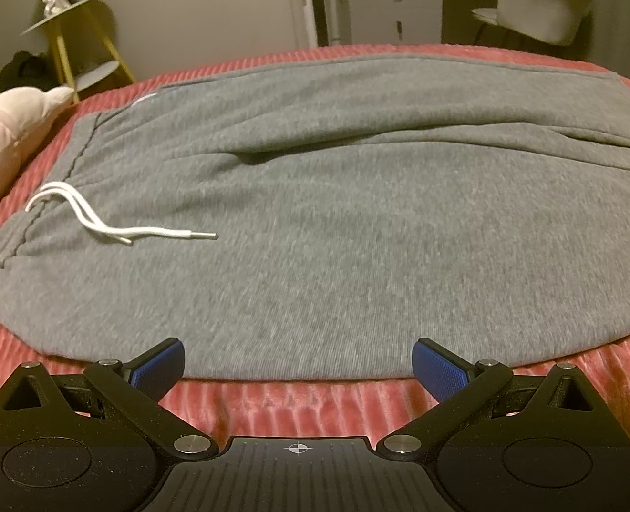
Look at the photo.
Question: Need the closer of the pink ribbed bedspread seen at 286,402 and the point at 345,228 to the camera. It may not be in the frame, in which case answer absent.
Answer: the pink ribbed bedspread seen at 286,402

Question: Compute the depth of the point at 423,22 in camera coordinates.
Answer: 1209 millimeters

Question: Does the point at 20,203 or the point at 462,315 sit farther from the camera?
Answer: the point at 20,203

Question: Find a white drawstring and give the pixel. It may not be in the frame, in which case answer absent.
Answer: 102,229

